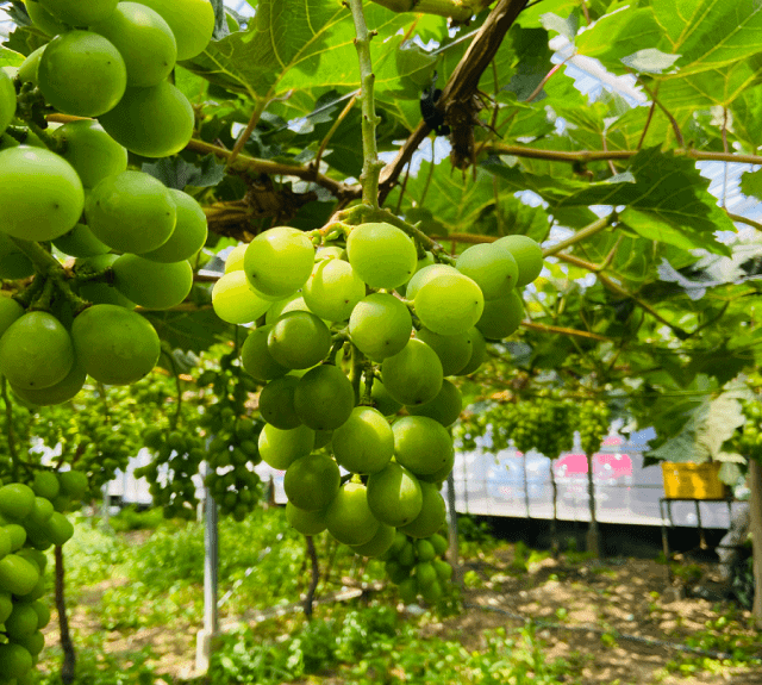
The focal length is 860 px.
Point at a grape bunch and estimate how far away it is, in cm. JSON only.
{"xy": [383, 350], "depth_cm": 28.8}
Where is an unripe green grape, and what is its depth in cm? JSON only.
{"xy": [151, 120], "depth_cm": 27.1}
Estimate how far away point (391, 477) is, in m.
0.297
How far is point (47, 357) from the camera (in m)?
0.268
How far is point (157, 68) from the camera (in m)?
0.268
